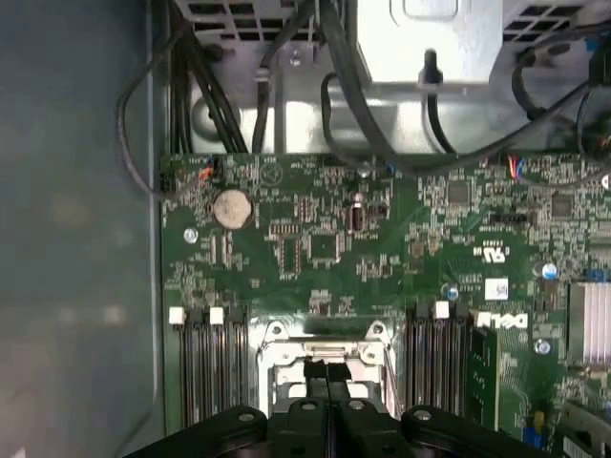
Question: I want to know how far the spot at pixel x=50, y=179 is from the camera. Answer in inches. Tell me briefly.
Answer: The distance from the camera to the spot at pixel x=50, y=179 is 4.8 inches.

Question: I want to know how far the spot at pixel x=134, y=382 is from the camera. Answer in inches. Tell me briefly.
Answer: The distance from the camera to the spot at pixel x=134, y=382 is 7.1 inches.

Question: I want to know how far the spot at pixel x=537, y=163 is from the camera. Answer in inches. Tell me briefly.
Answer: The distance from the camera to the spot at pixel x=537, y=163 is 8.3 inches.

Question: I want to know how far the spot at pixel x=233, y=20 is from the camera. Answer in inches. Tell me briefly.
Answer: The distance from the camera to the spot at pixel x=233, y=20 is 7.4 inches.

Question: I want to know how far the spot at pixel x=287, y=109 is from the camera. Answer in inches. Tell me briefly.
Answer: The distance from the camera to the spot at pixel x=287, y=109 is 8.7 inches.

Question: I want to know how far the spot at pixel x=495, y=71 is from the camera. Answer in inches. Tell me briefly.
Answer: The distance from the camera to the spot at pixel x=495, y=71 is 8.7 inches.

